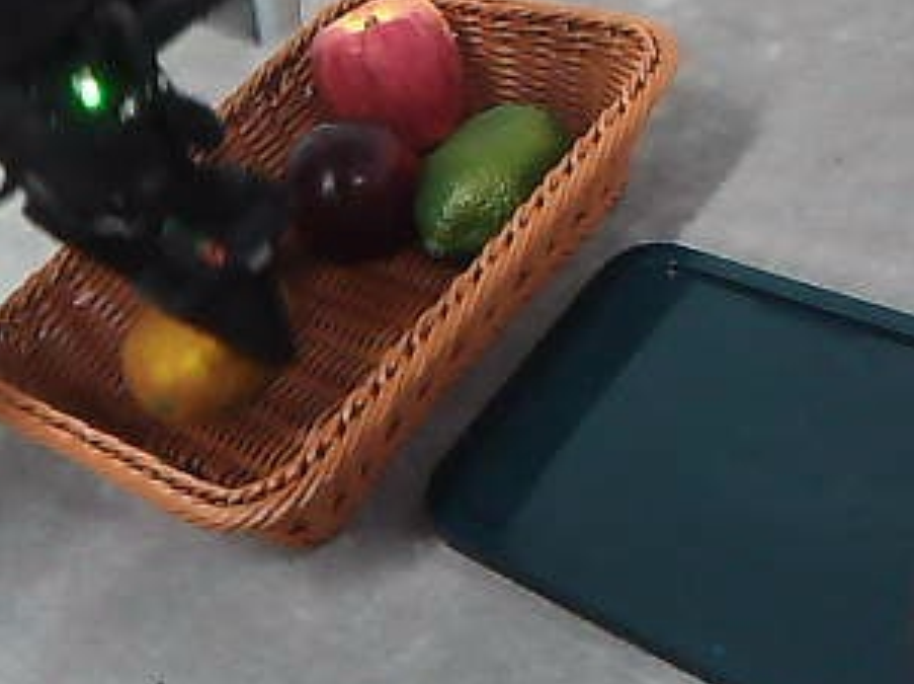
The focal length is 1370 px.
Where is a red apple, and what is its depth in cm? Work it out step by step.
Position in the image: (390, 65)
Edge pixels: (329, 109), (456, 45)
Span in the image = sqrt((456 - 329)^2 + (109 - 45)^2) = 142 px
Real span ≈ 6.5 cm
Depth = focal length * real span / span in the image = 1370 * 6.5 / 142 = 62.7 cm
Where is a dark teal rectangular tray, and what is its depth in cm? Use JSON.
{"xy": [727, 463], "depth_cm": 48.5}
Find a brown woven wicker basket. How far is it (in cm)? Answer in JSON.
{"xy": [25, 363], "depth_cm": 57.0}
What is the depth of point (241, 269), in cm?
49.1
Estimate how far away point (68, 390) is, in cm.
58.1
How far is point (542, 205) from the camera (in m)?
0.528
